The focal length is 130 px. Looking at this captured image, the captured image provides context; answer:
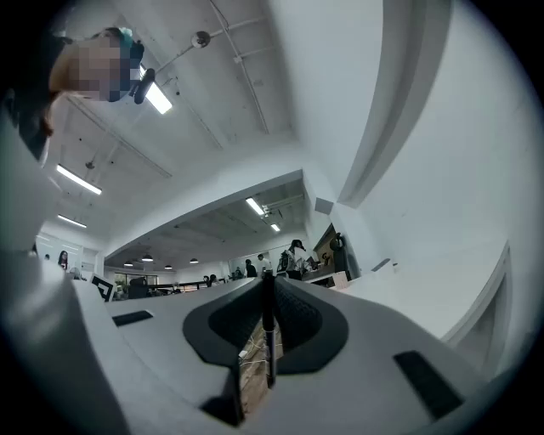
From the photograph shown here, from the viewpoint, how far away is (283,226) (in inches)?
204.22

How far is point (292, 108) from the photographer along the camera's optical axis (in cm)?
150.9

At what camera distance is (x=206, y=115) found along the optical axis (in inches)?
65.87

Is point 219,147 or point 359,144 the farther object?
point 219,147

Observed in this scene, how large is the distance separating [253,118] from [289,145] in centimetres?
87.2

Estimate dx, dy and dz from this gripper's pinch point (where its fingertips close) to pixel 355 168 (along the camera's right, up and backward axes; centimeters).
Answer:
(62.6, 41.5, -72.1)

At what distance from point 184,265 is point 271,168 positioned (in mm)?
5983

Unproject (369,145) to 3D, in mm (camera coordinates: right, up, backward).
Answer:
(599, 444, -625)

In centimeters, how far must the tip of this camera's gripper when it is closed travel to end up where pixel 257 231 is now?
543.5

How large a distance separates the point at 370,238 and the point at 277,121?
88.34 inches

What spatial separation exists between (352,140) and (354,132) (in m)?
0.057

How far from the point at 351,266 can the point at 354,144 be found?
125.0 centimetres

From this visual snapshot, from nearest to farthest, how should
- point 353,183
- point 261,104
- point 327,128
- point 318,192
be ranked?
point 327,128 < point 353,183 < point 318,192 < point 261,104

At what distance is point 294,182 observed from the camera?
3.594 meters

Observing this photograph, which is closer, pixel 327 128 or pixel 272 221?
pixel 327 128

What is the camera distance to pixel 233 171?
2.042 meters

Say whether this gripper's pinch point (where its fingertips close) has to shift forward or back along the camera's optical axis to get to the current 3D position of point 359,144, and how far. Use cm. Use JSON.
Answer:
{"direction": "forward", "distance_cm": 51.4}

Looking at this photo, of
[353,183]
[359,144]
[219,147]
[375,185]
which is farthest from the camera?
[219,147]

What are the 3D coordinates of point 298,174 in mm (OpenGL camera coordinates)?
(385, 629, -1826)

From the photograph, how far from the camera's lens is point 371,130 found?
1.697ft

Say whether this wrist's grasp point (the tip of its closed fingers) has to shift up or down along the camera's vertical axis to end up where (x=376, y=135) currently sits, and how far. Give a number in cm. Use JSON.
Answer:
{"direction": "up", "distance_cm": 52.9}

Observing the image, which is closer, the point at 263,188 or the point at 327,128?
the point at 327,128

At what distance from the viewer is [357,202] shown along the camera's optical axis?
1.172 meters

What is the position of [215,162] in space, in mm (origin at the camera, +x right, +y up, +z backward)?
(-1107, 1051, -2251)

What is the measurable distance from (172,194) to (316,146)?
2.910 metres

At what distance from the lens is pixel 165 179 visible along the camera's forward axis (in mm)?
2629

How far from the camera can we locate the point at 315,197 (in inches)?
57.83
